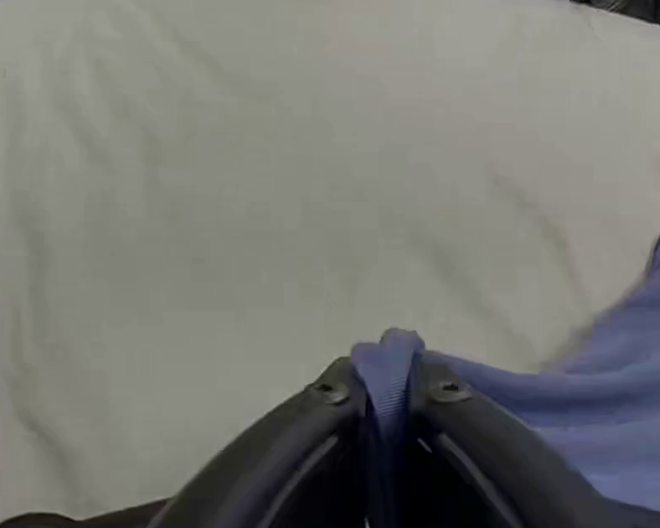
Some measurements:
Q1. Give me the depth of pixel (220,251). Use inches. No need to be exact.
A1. 12

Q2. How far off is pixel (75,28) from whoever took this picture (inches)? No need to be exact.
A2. 19

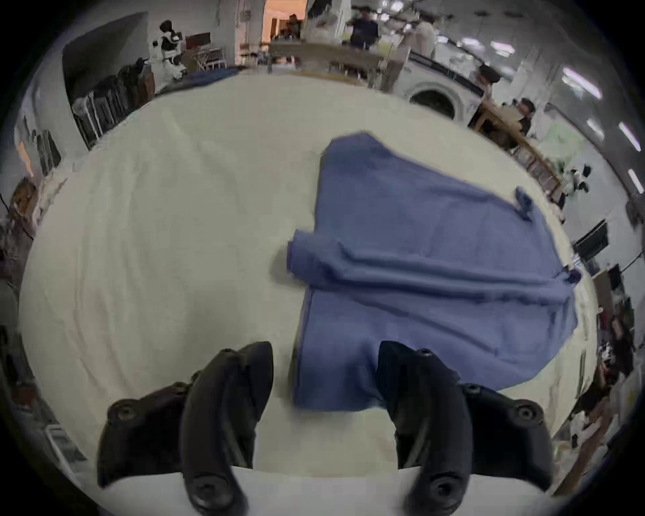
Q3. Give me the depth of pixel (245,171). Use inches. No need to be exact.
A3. 7

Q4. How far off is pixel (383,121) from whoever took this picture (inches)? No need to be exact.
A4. 13

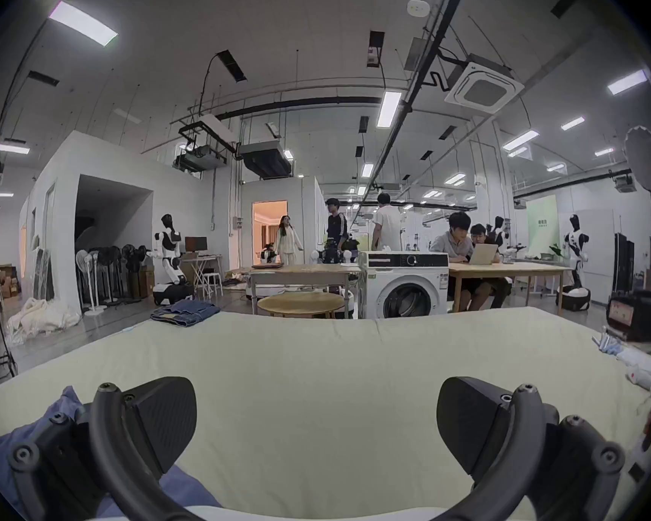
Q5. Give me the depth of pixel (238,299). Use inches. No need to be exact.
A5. 149

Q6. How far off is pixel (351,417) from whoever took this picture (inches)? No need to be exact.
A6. 12

